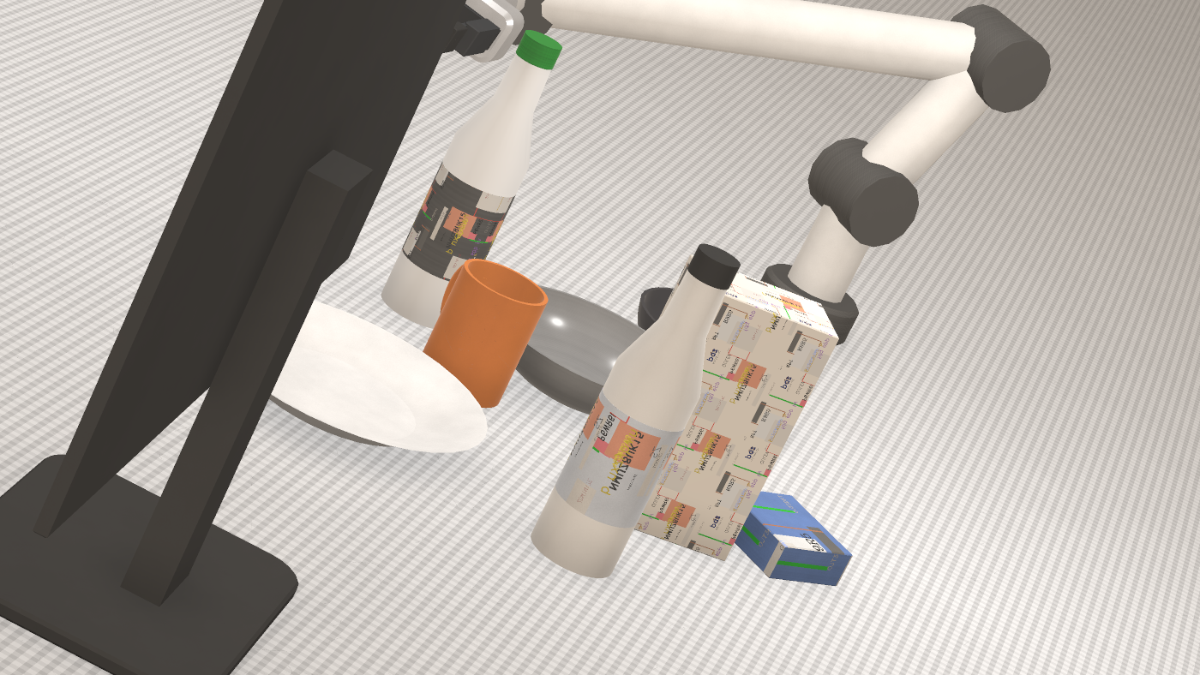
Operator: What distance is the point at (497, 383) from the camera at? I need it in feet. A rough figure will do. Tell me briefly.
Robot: Depth: 8 ft.
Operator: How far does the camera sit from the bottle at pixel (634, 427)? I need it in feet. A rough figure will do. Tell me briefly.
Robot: About 7 ft.
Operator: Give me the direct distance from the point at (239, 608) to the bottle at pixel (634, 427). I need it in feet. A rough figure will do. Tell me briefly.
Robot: 1 ft
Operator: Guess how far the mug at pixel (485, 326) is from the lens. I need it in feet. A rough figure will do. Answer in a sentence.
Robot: Its depth is about 8 ft.
